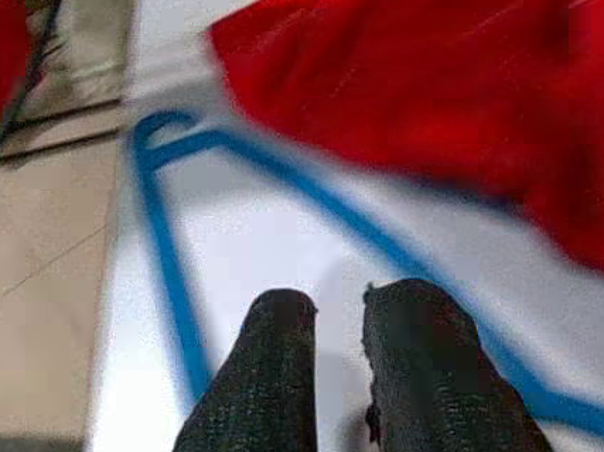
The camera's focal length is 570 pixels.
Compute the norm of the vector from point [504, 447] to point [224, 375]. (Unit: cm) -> 3.5
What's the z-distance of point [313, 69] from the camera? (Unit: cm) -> 18.2
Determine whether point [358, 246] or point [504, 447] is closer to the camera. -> point [504, 447]
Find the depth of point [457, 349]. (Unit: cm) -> 7.1
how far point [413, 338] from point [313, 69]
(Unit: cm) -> 12.4
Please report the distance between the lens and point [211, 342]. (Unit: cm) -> 14.0
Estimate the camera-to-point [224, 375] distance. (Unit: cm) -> 7.3
